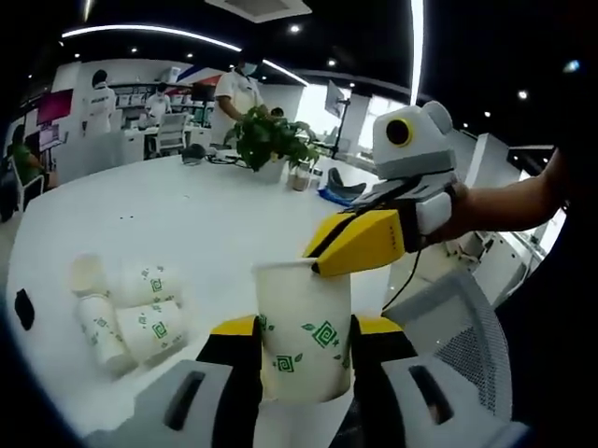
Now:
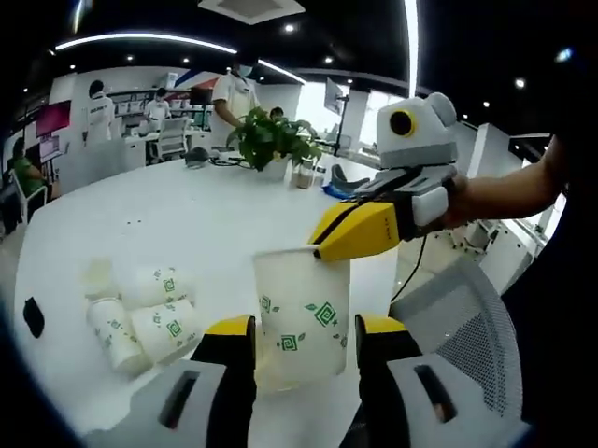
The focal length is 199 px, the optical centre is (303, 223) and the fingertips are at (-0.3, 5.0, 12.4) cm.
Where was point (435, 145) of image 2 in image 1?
[433, 152]
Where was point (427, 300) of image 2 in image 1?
[421, 308]
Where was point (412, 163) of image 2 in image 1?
[410, 173]
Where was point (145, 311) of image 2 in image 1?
[132, 310]
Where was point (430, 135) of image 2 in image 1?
[427, 144]
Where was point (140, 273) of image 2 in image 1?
[129, 271]
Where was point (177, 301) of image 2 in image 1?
[164, 301]
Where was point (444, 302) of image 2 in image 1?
[437, 312]
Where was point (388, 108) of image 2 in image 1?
[385, 116]
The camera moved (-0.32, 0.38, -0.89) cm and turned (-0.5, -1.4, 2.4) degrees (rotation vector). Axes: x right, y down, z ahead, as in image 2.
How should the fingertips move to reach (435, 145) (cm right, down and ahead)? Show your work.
Match in image 1: (433, 152)
Lens distortion: too large to triangulate
Estimated depth: about 13.1 cm
Right of the camera: about 11.2 cm
Down from the camera: about -6.7 cm
Offset = (right, down, depth) - fingertips = (11.2, -6.7, 13.1) - (-0.3, 5.0, 12.4) = (11.5, -11.7, 0.7) cm
Is that point where the fingertips would close? no
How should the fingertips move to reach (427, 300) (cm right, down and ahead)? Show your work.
Match in image 1: (421, 308)
Lens distortion: too large to triangulate
Estimated depth: about 26.8 cm
Right of the camera: about 20.8 cm
Down from the camera: about 12.8 cm
Offset = (right, down, depth) - fingertips = (20.8, 12.8, 26.8) - (-0.3, 5.0, 12.4) = (21.1, 7.8, 14.4) cm
Is that point where the fingertips would close? no
